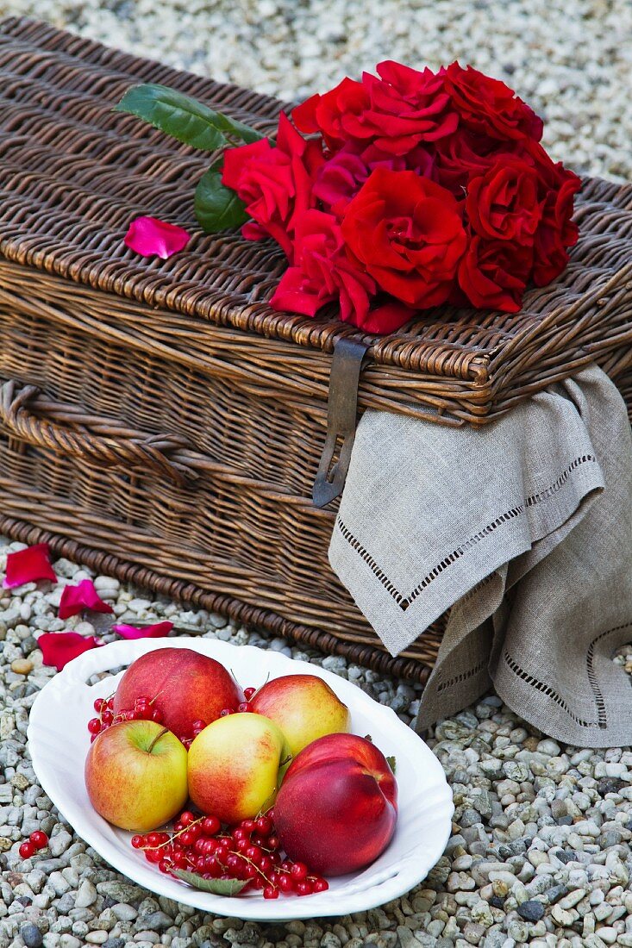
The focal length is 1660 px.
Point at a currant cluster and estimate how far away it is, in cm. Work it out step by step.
Pixel: (230, 855)
Edge pixels: (134, 836), (326, 880)
Size in the image = sqrt((326 - 134)**2 + (880 - 836)**2) = 197 px
Actual size ~ 12.1 cm
Distance from the camera = focal length * actual size / size in the image = 1660 * 12.1 / 197 = 102.0 cm
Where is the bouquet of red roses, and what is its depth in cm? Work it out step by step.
Pixel: (397, 195)
Edge pixels: (120, 107), (572, 202)
Size in the image = sqrt((572 - 120)**2 + (202 - 107)**2) = 462 px
Actual size ~ 33.3 cm
Distance from the camera = focal length * actual size / size in the image = 1660 * 33.3 / 462 = 119.6 cm
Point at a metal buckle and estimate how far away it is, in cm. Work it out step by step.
Pixel: (340, 420)
Edge pixels: (324, 505), (351, 340)
Size in the image = sqrt((351 - 324)**2 + (505 - 340)**2) = 167 px
Actual size ~ 12.0 cm
Distance from the camera = focal length * actual size / size in the image = 1660 * 12.0 / 167 = 119.3 cm
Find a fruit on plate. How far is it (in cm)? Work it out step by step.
Pixel: (337, 805)
Edge pixels: (322, 873), (352, 735)
Size in the image = sqrt((352 - 322)**2 + (873 - 735)**2) = 141 px
Actual size ~ 8.6 cm
Distance from the camera = focal length * actual size / size in the image = 1660 * 8.6 / 141 = 101.2 cm
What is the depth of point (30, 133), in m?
1.46
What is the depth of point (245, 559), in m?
1.34
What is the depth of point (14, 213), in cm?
135.0
